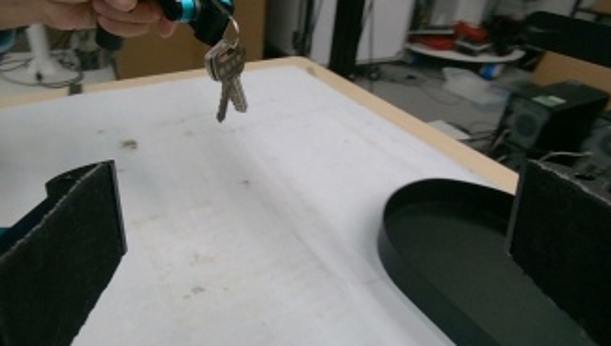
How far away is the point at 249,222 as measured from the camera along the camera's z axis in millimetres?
376

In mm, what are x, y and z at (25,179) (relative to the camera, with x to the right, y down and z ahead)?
(-288, 7, 395)

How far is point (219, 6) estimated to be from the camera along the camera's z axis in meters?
0.245

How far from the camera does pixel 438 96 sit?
248.4 cm

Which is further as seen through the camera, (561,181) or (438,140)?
(438,140)

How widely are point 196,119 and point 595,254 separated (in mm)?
506

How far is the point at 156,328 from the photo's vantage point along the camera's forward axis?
0.276 meters

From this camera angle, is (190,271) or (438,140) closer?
(190,271)

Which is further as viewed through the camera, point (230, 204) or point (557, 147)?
point (557, 147)

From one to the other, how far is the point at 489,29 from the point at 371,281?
10.364 feet

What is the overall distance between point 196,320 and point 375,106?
18.94 inches

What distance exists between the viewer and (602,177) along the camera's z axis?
1581 millimetres

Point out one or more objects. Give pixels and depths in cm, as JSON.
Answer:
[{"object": "keys", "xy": [226, 76], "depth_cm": 25.2}]

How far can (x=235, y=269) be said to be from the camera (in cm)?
32.7

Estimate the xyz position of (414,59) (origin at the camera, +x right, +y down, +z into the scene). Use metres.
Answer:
(0.766, -0.808, 2.940)

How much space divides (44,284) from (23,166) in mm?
440

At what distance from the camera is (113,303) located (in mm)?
287

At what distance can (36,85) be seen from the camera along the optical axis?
183.2 centimetres
